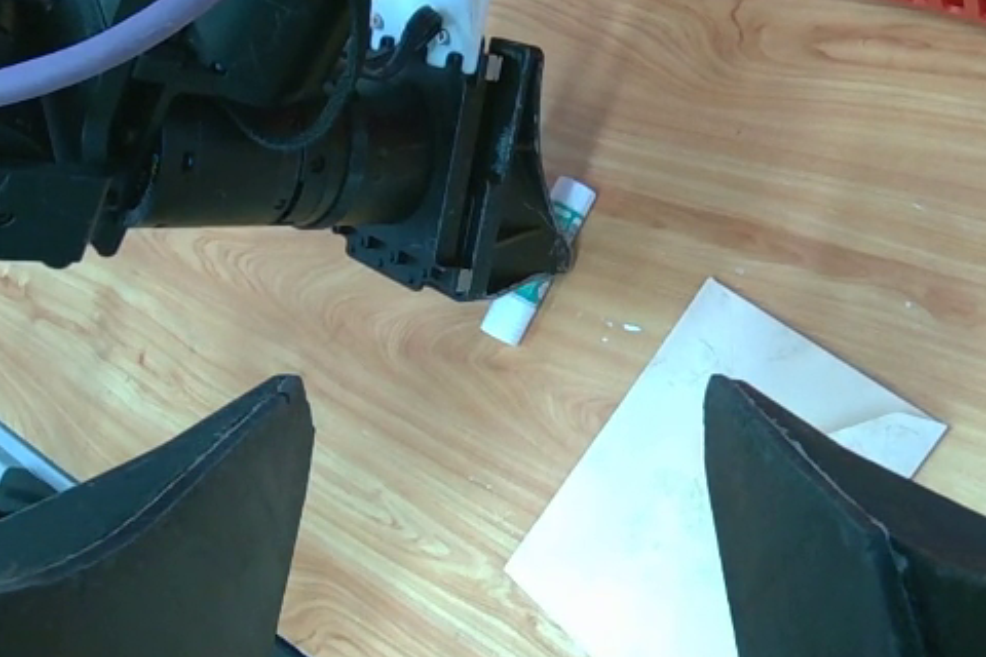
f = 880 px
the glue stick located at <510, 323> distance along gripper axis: 0.173 m
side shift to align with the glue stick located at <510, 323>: 0.008 m right
